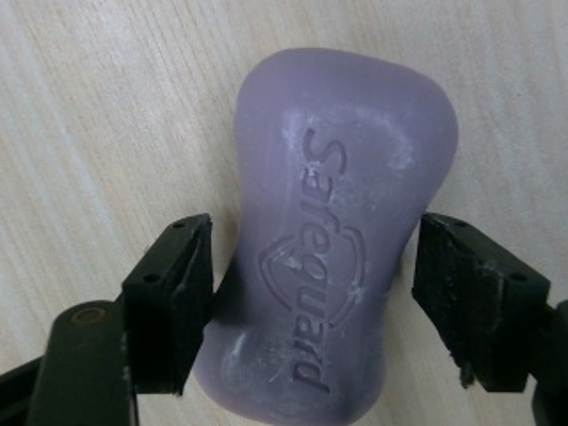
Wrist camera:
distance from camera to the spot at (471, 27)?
Around 10.3 cm
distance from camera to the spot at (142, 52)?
Around 10.5 cm
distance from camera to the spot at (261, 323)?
Around 8.8 cm
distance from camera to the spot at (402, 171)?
Around 7.9 cm
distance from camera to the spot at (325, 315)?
Around 8.5 cm
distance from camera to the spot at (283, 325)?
Around 8.7 cm
